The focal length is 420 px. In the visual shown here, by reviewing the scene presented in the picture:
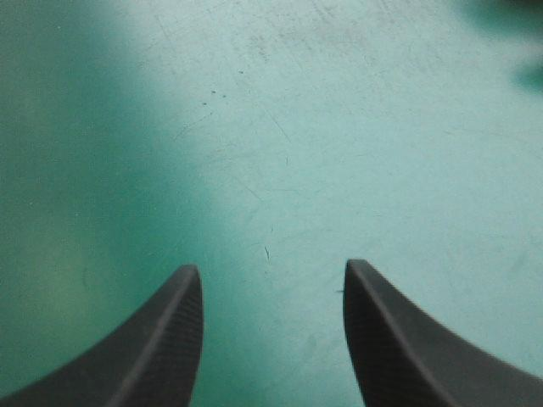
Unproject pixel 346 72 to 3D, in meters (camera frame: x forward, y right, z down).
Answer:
(0.334, 0.062, -0.087)

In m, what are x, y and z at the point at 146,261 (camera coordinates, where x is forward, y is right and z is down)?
(0.268, -0.078, 0.051)

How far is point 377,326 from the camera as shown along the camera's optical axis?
89 mm

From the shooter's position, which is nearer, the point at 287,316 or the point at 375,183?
the point at 287,316

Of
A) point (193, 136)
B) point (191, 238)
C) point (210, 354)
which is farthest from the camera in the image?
point (193, 136)

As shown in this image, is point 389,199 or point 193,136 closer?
point 389,199

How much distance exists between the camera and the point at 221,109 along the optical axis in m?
0.330

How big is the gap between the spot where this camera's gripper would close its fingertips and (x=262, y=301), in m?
0.131

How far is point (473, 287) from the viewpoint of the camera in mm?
235

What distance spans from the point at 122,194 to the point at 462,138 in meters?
0.238

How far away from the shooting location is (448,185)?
27.0cm

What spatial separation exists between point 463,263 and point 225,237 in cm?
14.3

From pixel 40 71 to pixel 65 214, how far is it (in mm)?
161

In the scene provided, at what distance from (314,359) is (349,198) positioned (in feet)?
0.331

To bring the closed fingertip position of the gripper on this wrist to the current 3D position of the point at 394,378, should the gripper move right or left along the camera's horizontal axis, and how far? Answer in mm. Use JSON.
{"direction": "right", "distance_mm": 22}

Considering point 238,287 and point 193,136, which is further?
point 193,136

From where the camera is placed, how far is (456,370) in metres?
0.066

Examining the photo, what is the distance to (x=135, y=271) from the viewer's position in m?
0.266

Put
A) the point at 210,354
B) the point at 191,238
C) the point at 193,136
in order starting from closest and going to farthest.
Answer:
the point at 210,354, the point at 191,238, the point at 193,136

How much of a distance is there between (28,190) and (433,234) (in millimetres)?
281

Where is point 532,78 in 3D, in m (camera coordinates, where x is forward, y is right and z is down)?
(0.306, 0.191, -0.075)

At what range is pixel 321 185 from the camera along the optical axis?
282 mm

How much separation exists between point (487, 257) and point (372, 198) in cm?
7.3

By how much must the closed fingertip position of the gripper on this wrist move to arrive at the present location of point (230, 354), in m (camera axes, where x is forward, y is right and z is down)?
(0.112, -0.022, 0.063)

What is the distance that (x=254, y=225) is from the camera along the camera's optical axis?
0.272 m

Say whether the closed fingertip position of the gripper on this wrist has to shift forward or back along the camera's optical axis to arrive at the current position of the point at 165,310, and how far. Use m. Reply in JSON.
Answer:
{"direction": "back", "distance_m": 0.030}

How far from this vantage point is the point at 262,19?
0.382 meters
